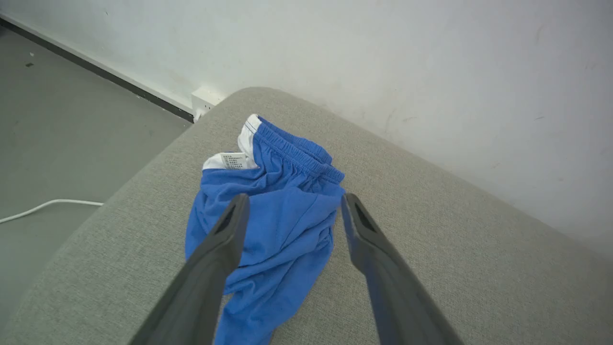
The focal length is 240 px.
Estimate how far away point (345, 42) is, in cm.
47.1
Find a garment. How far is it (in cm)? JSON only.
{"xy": [286, 175], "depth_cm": 26.0}
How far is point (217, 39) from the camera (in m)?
0.58
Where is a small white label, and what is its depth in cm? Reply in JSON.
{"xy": [235, 158], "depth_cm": 26.0}
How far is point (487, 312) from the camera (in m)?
0.27
